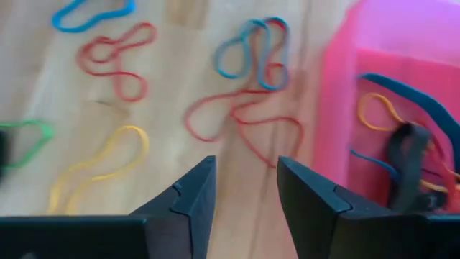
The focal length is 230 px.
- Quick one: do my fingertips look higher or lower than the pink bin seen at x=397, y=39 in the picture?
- lower
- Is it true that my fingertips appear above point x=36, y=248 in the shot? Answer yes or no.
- yes
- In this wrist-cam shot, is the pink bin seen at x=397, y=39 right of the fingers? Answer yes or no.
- yes
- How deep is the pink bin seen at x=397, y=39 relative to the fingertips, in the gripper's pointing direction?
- 16.0 centimeters
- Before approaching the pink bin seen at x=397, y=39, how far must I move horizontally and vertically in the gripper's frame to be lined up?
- 16.2 centimeters right, then 5.8 centimeters up
